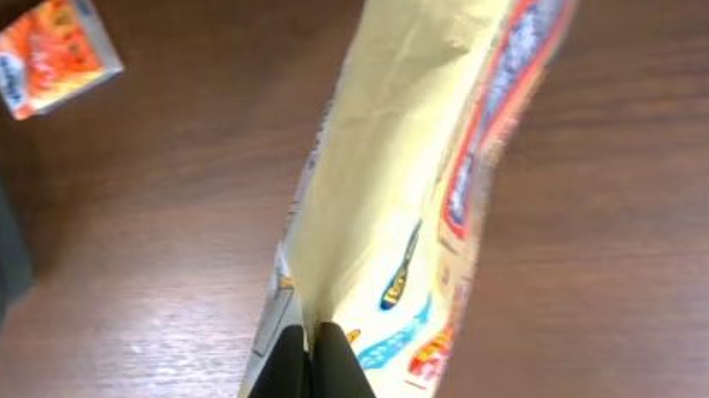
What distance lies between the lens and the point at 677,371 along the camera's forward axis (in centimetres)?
31.7

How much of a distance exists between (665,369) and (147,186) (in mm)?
319

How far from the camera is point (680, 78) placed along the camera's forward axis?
0.266 m

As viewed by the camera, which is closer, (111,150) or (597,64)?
(597,64)

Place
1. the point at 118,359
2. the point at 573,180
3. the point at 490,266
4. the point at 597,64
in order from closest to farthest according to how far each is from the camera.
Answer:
the point at 597,64
the point at 573,180
the point at 490,266
the point at 118,359

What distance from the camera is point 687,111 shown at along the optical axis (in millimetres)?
270

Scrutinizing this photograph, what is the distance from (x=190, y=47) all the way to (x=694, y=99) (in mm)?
262

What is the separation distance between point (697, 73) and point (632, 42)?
3.2 cm

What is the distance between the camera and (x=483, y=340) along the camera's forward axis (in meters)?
0.338

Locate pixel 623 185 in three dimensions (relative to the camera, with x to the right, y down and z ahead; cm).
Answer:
(13.4, -0.8, 28.9)

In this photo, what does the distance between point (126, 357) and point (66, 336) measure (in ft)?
0.174

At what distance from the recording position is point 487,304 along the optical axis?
32.9 cm

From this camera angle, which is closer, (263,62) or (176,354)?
(263,62)

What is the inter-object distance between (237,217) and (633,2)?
0.243 meters

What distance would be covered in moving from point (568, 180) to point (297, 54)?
157 mm

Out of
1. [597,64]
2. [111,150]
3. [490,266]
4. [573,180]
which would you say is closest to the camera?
[597,64]

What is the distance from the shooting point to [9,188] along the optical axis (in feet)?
1.258

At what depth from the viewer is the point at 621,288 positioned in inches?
12.12

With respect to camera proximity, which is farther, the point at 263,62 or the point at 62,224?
the point at 62,224

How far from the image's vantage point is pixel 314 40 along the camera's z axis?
298 millimetres

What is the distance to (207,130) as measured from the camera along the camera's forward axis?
331 millimetres

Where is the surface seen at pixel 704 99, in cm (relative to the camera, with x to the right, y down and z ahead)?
(16.2, -4.7, 26.7)

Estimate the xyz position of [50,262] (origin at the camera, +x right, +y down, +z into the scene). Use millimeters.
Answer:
(-222, 47, 398)
